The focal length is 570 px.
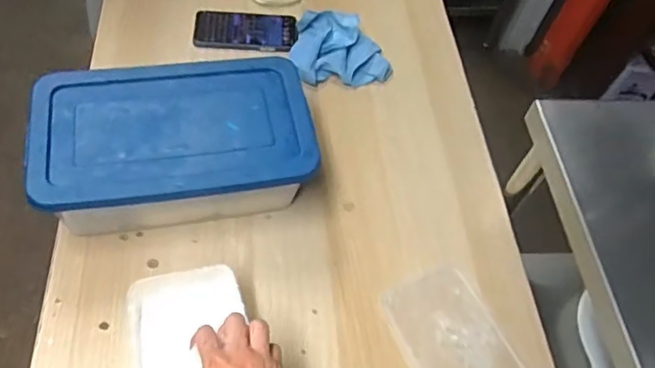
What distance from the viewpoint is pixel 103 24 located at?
2.991ft

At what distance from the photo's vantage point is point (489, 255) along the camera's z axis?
781mm

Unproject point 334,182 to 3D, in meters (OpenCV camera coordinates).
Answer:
(0.009, -0.003, 0.809)

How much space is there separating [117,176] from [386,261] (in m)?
0.353

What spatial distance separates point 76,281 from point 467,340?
0.471 metres

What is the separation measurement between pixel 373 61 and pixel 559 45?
1249 millimetres

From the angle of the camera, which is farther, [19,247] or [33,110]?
[19,247]

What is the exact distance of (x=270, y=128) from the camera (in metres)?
0.702

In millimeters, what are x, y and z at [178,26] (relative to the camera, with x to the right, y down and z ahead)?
(-249, -262, 927)

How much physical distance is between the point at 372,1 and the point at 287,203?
45.9 cm

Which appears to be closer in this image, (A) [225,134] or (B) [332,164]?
(A) [225,134]

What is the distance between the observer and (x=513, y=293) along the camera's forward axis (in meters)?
0.758

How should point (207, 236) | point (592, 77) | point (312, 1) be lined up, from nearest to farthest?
point (207, 236) → point (312, 1) → point (592, 77)

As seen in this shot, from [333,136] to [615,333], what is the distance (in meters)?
0.436

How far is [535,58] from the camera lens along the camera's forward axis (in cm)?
204.7

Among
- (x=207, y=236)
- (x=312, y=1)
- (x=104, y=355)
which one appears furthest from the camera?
(x=312, y=1)

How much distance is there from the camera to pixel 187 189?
63.6cm

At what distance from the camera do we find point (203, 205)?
721 millimetres

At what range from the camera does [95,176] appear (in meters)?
0.621

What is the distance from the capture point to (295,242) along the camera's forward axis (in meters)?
0.746

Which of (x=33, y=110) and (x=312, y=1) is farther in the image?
(x=312, y=1)

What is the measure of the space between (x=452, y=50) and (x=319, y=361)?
57.5cm

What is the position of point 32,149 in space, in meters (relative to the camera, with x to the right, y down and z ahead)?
(-0.334, -0.038, 0.624)
